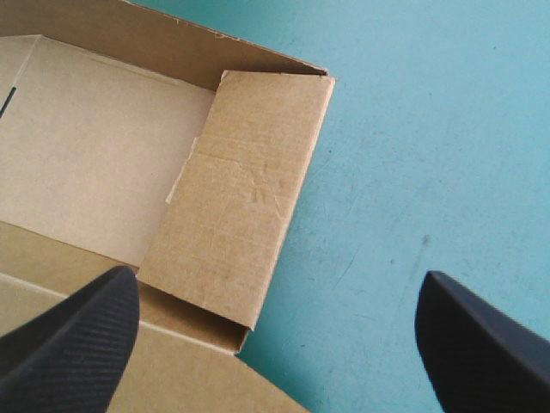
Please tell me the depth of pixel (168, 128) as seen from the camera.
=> 39.8 centimeters
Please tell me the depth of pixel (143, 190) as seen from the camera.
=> 38.3 centimeters
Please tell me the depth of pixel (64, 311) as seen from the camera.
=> 9.1 centimeters
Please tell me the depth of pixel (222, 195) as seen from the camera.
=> 28.7 centimeters
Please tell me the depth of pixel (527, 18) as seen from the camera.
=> 44.2 centimeters
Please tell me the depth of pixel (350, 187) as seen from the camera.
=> 39.4 centimeters
